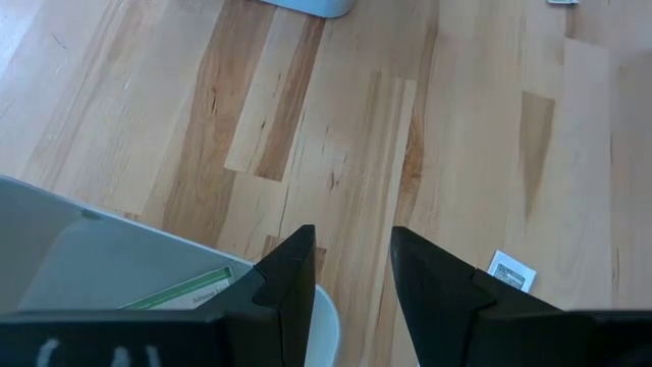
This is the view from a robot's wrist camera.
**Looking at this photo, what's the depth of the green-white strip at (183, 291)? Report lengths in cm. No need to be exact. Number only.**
21

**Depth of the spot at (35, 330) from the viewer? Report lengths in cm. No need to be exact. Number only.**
3

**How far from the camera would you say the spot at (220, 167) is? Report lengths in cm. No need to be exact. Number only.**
24

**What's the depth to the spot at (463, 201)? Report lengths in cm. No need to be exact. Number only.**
26

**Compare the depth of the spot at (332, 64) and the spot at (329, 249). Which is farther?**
spot at (332, 64)

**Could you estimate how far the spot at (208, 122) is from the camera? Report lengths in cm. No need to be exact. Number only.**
25

